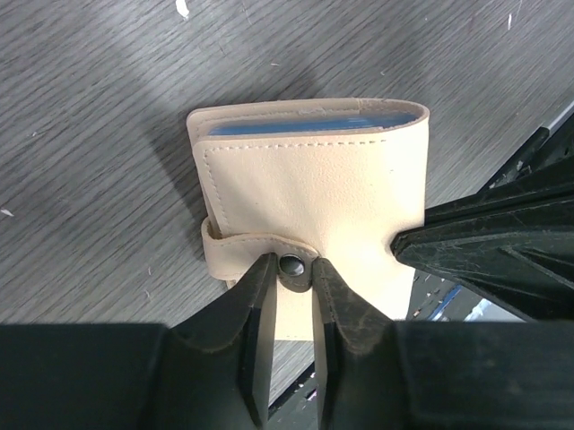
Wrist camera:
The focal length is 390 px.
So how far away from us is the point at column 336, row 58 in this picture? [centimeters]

15.8

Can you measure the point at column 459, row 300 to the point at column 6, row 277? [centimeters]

29.6

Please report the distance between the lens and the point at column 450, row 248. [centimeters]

13.3

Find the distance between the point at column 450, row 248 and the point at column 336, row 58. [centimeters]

8.8

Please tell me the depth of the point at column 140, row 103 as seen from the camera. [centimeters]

12.4

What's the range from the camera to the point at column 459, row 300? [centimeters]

30.6

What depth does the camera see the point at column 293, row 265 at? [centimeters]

14.2

